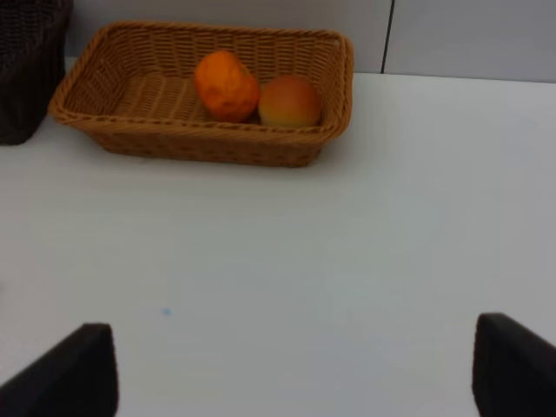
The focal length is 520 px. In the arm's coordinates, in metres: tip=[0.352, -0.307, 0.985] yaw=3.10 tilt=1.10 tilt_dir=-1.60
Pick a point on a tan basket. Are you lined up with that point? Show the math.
Tan basket: at (200, 143)
Going straight down, the gripper lands: below the picture
Gap right in the picture ≈ -0.079 m
Gap up in the picture ≈ 0.307 m
Picture right, in the arm's axes = (cos(yaw), sin(yaw)) = (cos(3.10), sin(3.10)) = (-0.999, 0.042)
Picture up, in the arm's axes = (-sin(yaw), cos(yaw)) = (-0.042, -0.999)
Move = gap right × picture right + gap up × picture up = -0.079 × (-0.999, 0.042) + 0.307 × (-0.042, -0.999) = (0.066, -0.310) m
New position = tip + move = (0.352, -0.307) + (0.066, -0.310) = (0.418, -0.617) m
Distance to move = √(0.066² + (-0.310)²) = 0.317 m
Lined up (within 0.02 m)? 0.317 ≥ 0.02, so no
